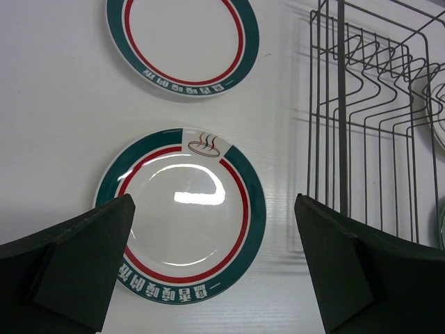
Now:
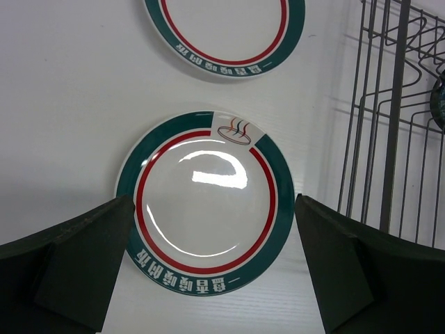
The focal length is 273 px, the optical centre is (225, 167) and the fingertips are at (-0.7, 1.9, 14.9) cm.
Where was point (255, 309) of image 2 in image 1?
[239, 314]
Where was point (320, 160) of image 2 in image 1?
[286, 166]
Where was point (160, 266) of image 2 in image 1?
[142, 278]
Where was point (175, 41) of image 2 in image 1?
[142, 67]
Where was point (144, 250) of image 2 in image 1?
[125, 264]
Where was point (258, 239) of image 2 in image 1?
[235, 244]
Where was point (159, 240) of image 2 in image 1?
[139, 253]
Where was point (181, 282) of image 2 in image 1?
[163, 292]
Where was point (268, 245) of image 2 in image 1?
[244, 250]
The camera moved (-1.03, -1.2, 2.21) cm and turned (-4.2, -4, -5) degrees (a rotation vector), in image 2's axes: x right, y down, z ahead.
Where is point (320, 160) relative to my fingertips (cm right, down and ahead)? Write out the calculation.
Match in image 1: (286, 166)
Lens distortion: small
Corrected for the turn = (286, 166) rotated by (4.2, 4, 5) degrees = (307, 152)
Parallax in x = 307 − 320 = -13 px
Pixels from centre = 307 − 225 = 82 px
Depth = (focal length × move right − pixels from centre × move ahead) / parallax = (273 × (-1.03) − 82 × 2.21) / (-13) = (-281.19 − 181.22) / (-13) = -462.41 / (-13) = 35.6 cm
Right of the camera = (x − centre x) × depth / focal length = (320 − 225) × 35.6 / 273 = 12.4 cm
Down from the camera = (y − centre y) × depth / focal length = (160 − 167) × 35.6 / 273 = -0.9 cm
From the fingertips = (right, down, depth) − fingertips = (12.4, -0.9, 35.6) − (-0.7, 1.9, 14.9) = (13.1, -2.8, 20.7) cm
Between the fingers? no
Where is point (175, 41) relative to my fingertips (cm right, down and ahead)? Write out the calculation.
Match in image 1: (142, 67)
Lens distortion: small
Corrected for the turn = (142, 67) rotated by (4.2, 4, 5) degrees = (170, 39)
Parallax in x = 170 − 175 = -5 px, too small to triangulate
Estimated depth ≈ 30.3 cm
Right of the camera = (x − centre x) × depth / focal length = (175 − 225) × 30.3 / 273 = -5.5 cm
Down from the camera = (y − centre y) × depth / focal length = (41 − 167) × 30.3 / 273 = -14.0 cm
From the fingertips = (right, down, depth) − fingertips = (-5.5, -14.0, 30.3) − (-0.7, 1.9, 14.9) = (-4.8, -15.9, 15.4) cm
Between the fingers? no
